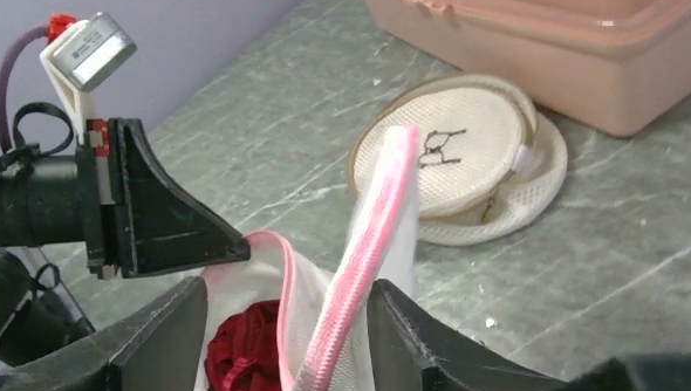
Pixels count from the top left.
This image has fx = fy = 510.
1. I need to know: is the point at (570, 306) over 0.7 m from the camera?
Nope
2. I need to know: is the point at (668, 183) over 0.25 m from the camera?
Yep
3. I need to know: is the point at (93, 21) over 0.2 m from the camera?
Yep
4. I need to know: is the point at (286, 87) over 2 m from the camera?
Nope
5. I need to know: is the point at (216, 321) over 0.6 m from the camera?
Nope
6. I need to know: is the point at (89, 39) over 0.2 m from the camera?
Yep
